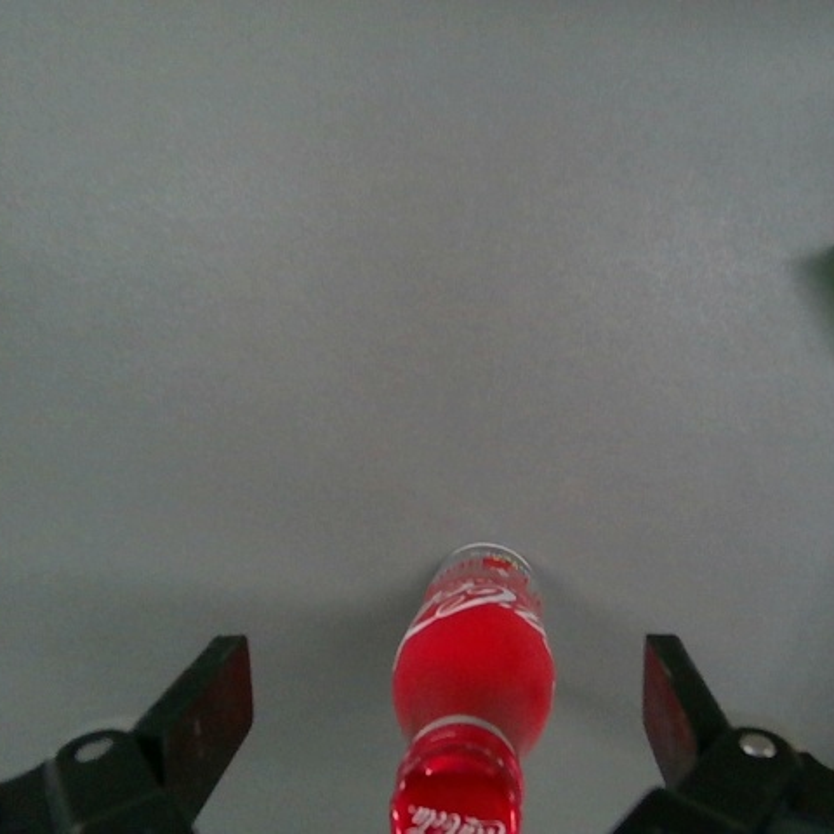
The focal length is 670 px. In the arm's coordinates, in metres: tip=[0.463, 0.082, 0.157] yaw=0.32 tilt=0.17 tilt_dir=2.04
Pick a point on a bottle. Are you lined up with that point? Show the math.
Bottle: pixel (475, 671)
Where the gripper would land: (464, 570)
Error right in the image ≈ 0.006 m
Error up in the image ≈ -0.017 m
Image right, in the arm's axes = (cos(yaw), sin(yaw)) = (cos(0.32), sin(0.32)) = (0.949, 0.315)
Image up, in the arm's axes = (-sin(yaw), cos(yaw)) = (-0.315, 0.949)
Move = error right * image right + error up * image up = 0.006 * (0.949, 0.315) + (-0.017) * (-0.315, 0.949) = (0.011, -0.014) m
New position = tip + move = (0.463, 0.082) + (0.011, -0.014) = (0.474, 0.068) m
Length of the move = sqrt(0.011^2 + (-0.014)^2) = 0.018 m
Lined up (within 0.02 m)? 0.018 < 0.02, so yes
